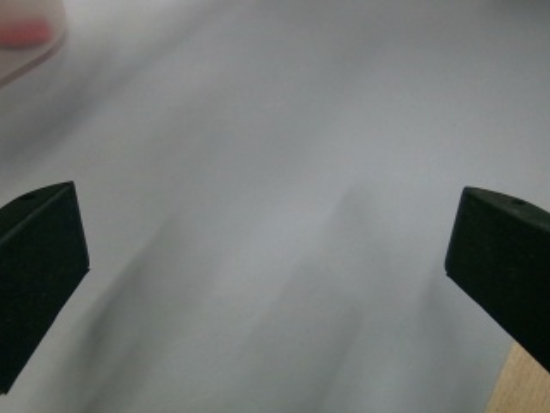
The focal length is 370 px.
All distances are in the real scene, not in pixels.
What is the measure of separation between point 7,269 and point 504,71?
0.659ft

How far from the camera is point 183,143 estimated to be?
137 mm

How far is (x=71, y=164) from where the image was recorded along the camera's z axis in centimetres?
12.7

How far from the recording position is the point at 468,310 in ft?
0.41

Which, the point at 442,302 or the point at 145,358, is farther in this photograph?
the point at 442,302

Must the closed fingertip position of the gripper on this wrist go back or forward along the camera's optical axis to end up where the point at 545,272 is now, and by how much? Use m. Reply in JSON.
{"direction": "back", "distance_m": 0.044}

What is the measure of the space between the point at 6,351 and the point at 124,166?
0.271ft

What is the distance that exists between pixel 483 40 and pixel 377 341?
152 millimetres

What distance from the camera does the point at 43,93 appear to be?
5.46 inches

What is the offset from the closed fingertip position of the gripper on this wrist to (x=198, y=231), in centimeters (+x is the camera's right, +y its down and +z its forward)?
(-2.5, 0.6, 1.1)

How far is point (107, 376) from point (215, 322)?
0.110 ft

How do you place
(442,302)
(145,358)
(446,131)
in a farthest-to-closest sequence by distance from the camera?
(446,131) > (442,302) > (145,358)

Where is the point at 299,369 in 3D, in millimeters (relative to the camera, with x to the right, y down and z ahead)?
(7, 47, 108)

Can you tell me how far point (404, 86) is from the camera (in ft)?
0.54

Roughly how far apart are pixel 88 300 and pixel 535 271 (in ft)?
0.36

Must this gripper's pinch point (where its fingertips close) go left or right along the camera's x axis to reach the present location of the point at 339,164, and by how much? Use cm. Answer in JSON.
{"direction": "right", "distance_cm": 2.4}

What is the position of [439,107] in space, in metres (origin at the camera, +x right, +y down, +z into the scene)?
(0.068, -0.041, 0.161)

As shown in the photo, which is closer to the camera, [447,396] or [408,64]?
[447,396]

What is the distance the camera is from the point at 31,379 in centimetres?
9.7

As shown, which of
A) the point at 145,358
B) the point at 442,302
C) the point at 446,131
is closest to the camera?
the point at 145,358

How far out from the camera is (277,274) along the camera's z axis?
0.12m

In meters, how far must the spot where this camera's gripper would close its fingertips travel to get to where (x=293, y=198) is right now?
0.02

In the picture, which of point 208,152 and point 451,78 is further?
point 451,78

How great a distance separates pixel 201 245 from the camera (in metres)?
0.12

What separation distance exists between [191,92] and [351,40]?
79mm

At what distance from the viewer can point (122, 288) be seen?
111mm

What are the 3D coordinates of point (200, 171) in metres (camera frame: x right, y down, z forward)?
(-0.027, -0.013, 0.133)
